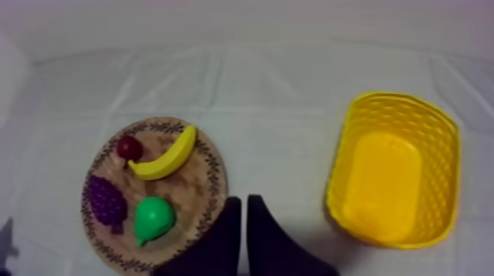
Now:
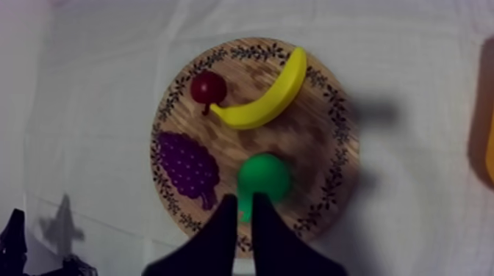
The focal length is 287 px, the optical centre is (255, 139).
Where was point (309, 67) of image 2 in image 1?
[199, 140]
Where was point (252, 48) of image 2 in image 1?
[164, 124]
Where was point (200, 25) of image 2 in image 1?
[134, 104]
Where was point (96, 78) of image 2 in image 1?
[55, 130]
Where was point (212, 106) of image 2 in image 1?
[130, 161]
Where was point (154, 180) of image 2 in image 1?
[82, 211]
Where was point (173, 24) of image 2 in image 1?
[117, 100]
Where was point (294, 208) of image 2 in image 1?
[176, 241]
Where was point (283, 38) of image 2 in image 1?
[187, 119]
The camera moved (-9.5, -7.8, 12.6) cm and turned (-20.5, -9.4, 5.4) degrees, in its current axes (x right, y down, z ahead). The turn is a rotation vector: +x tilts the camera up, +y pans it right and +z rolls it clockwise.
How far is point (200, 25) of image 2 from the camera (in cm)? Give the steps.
Match in image 1: (134, 104)
Lens distortion: too large to triangulate
Depth by eye: about 42.8 cm
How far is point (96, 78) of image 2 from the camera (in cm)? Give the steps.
Match in image 1: (55, 130)
Lens distortion: too large to triangulate
Depth by eye: about 50.5 cm
